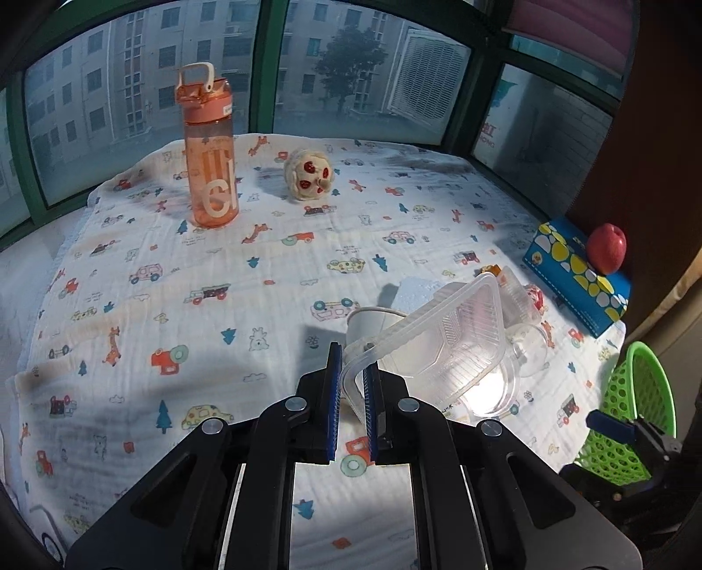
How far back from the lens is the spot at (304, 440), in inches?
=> Around 2.7 inches.
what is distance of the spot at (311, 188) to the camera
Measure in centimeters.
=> Around 41.6 centimeters.
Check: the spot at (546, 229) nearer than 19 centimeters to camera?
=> No.
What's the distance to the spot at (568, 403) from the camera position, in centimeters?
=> Around 24.4 centimeters.
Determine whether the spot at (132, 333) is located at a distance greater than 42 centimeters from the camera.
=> No.
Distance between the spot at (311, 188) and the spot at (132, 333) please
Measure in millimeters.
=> Around 336 millimeters.
